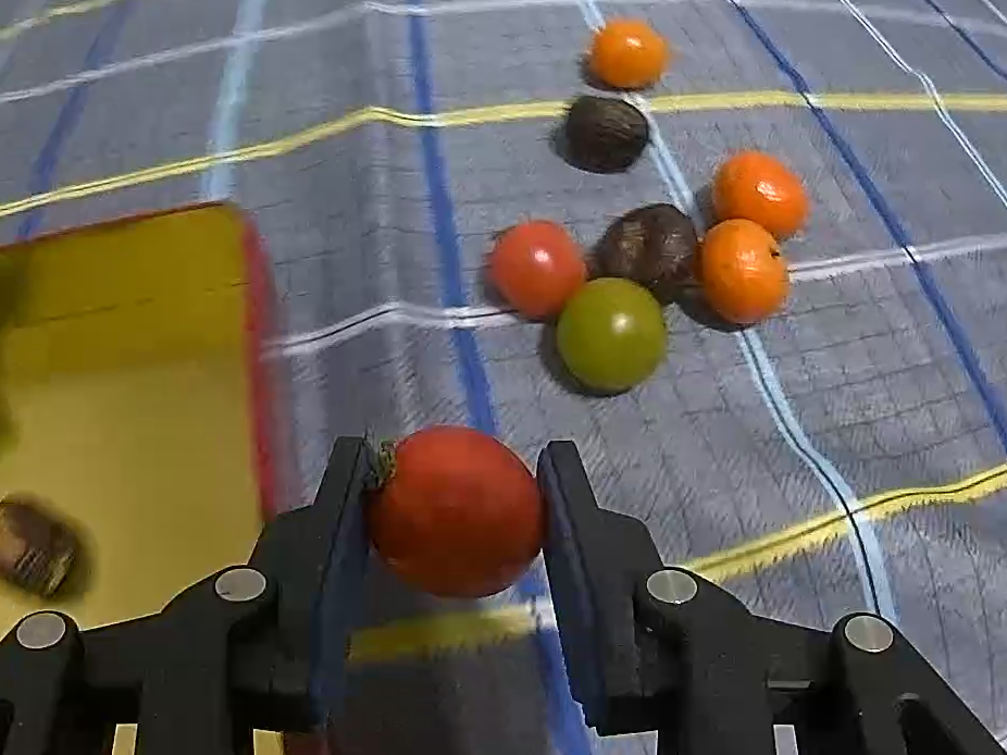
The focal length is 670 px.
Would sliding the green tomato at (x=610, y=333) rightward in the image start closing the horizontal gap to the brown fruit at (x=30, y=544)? No.
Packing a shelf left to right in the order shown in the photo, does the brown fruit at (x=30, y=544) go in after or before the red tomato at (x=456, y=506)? Before.
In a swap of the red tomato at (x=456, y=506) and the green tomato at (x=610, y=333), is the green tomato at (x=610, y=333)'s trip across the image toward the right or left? Left.
